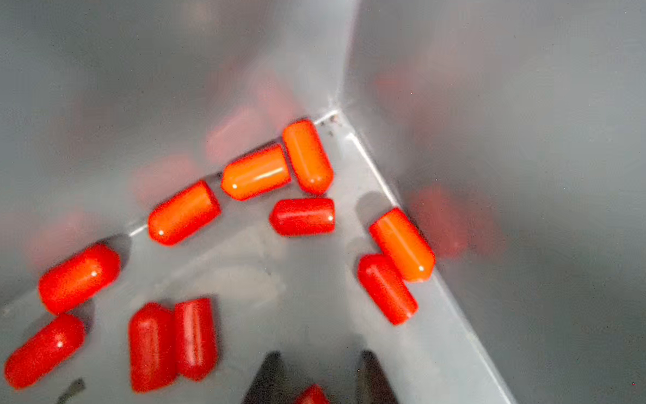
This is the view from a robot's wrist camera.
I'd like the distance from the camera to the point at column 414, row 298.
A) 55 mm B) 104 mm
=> B
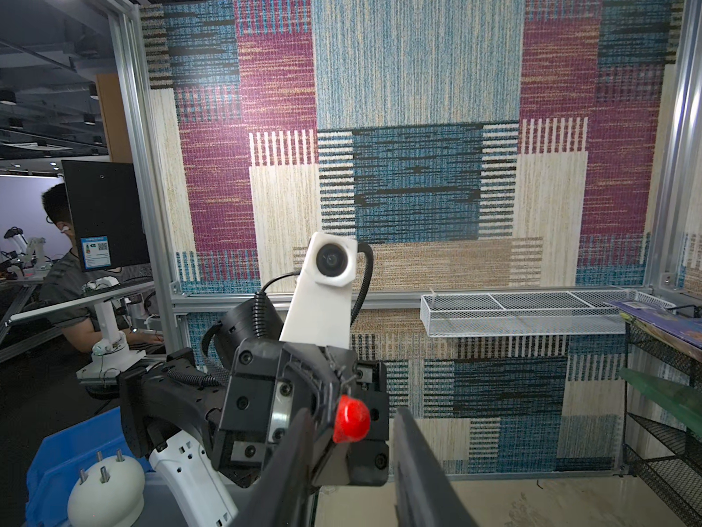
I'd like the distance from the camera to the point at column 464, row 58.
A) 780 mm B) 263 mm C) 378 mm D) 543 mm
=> D
